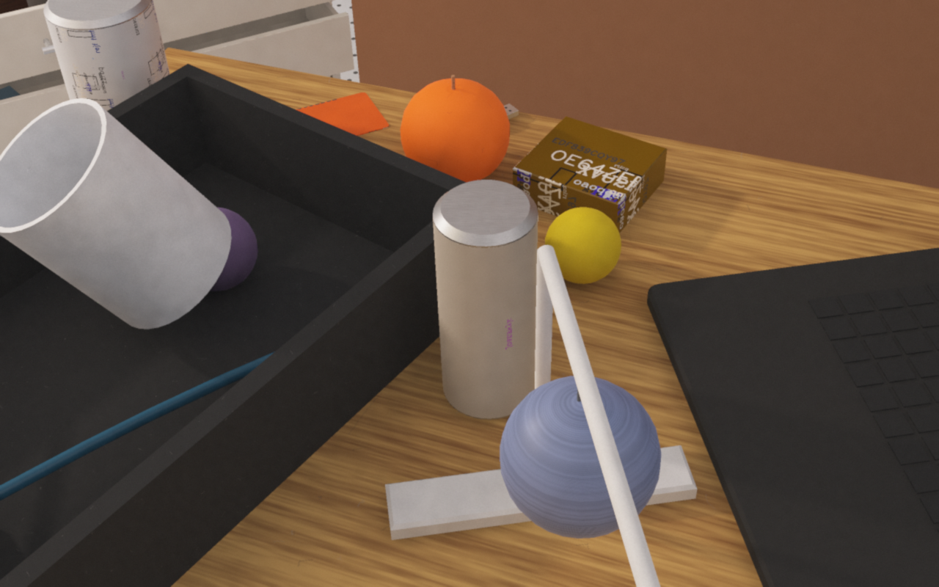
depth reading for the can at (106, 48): 796 millimeters
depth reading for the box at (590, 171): 780 millimeters
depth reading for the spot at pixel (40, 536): 600 millimeters
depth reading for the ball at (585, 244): 706 millimeters
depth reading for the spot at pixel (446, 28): 1297 millimeters
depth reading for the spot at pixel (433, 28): 1303 millimeters
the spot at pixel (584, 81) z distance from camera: 1277 millimeters
